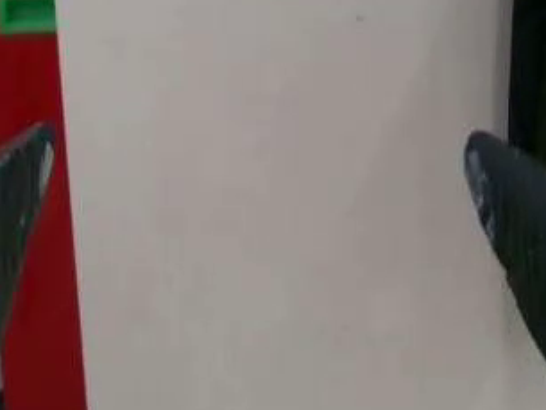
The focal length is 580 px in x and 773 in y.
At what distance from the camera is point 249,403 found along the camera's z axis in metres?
0.599

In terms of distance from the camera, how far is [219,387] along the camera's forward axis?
1.958 feet

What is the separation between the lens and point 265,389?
0.595 m

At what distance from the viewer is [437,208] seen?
1.789ft

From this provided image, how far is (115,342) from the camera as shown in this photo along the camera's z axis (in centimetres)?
59.1

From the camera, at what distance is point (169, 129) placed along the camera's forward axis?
53.7 cm

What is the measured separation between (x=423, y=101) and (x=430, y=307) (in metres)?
0.147

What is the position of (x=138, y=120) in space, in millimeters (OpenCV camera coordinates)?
(-127, -59, 537)

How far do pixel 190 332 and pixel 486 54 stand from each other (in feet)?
1.094

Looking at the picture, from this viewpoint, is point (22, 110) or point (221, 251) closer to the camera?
point (221, 251)

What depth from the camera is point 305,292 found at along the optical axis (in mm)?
570

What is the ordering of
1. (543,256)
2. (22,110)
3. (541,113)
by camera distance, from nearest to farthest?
(543,256) < (541,113) < (22,110)

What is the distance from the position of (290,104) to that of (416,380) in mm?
234

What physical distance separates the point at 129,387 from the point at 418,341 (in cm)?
28.9

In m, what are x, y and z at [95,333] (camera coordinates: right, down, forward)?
(-0.182, 0.099, 0.588)

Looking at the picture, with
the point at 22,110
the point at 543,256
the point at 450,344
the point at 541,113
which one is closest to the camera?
the point at 543,256

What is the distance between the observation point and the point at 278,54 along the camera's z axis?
518 mm

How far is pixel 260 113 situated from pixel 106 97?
14.5cm

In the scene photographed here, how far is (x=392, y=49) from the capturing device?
20.22 inches

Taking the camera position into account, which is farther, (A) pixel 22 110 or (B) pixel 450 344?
(A) pixel 22 110

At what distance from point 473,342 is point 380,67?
0.707ft

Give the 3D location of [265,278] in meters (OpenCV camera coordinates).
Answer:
(-0.008, 0.052, 0.568)

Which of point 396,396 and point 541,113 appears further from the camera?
point 396,396
